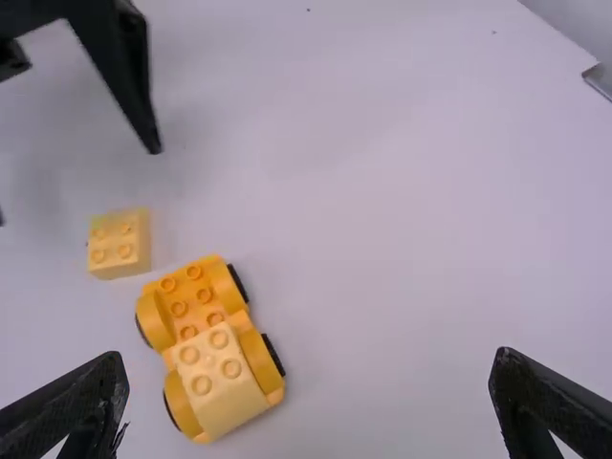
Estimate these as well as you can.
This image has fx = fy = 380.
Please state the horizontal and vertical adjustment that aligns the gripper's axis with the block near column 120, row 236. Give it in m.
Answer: 0.120 meters to the left, then 0.032 meters down
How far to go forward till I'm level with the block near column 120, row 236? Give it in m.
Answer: 0.142 meters
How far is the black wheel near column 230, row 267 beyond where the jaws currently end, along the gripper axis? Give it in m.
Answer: 0.123 meters
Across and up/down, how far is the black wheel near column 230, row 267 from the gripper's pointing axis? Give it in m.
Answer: 0.047 meters to the left, then 0.044 meters down
